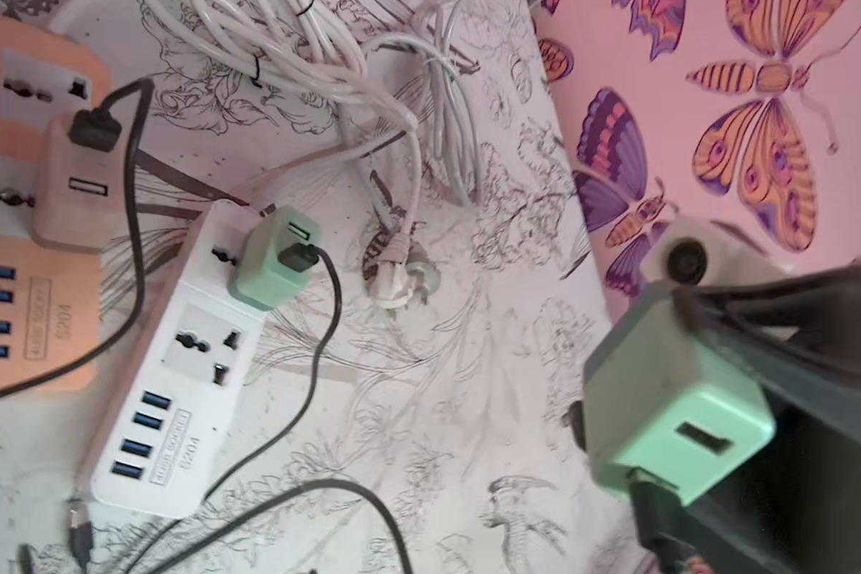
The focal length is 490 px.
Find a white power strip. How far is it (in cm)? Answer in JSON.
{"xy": [147, 466], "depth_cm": 22.8}
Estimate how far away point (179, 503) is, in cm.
23.3
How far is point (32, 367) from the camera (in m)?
0.205
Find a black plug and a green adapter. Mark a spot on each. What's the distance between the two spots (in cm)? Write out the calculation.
Black plug: at (94, 130), depth ≈ 18.2 cm
Green adapter: at (277, 259), depth ≈ 24.3 cm
Difference across the image ≈ 5.9 cm
Depth difference = 24.3 − 18.2 = 6.1 cm
Total distance = √(difference across the image² + depth difference²) = √(5.9² + 6.1²) = 8.5 cm
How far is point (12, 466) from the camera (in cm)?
21.7
